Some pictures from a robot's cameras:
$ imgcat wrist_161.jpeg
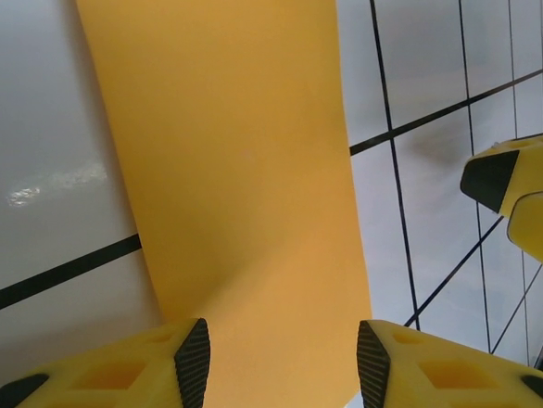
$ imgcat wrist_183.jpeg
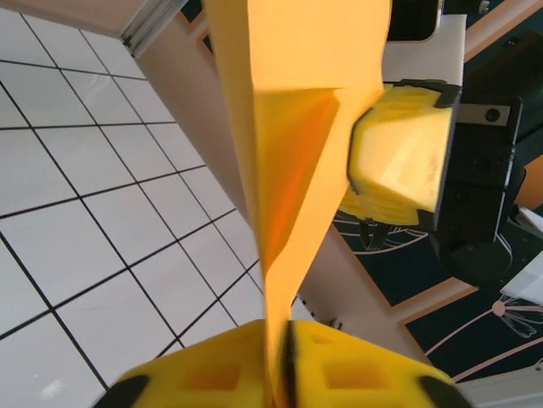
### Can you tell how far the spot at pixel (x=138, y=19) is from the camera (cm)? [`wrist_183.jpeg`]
74.5cm.

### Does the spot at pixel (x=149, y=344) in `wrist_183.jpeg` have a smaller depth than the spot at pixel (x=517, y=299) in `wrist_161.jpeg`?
No.

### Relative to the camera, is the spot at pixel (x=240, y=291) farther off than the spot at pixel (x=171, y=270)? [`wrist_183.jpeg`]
Yes.

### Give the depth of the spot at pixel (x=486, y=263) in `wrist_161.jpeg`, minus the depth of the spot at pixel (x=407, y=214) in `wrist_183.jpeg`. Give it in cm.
13.7cm.

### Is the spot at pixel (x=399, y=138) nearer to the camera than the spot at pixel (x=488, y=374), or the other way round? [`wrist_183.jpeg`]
The spot at pixel (x=399, y=138).

